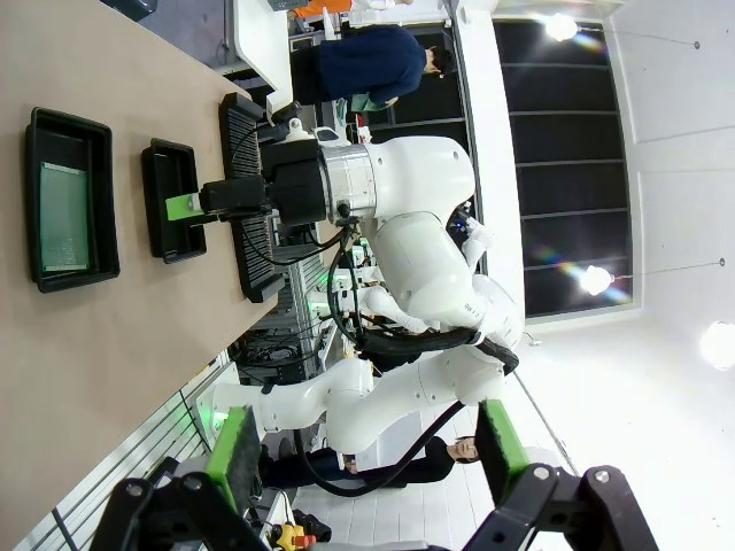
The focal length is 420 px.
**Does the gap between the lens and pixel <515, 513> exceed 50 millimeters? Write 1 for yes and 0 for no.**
1

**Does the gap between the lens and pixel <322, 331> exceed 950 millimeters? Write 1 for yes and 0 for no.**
1

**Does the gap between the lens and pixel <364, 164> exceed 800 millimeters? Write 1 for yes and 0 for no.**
0

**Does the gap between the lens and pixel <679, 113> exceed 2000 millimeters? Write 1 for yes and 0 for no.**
1

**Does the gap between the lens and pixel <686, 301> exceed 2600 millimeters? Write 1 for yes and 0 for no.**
1

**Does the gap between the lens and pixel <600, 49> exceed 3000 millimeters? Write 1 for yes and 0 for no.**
1

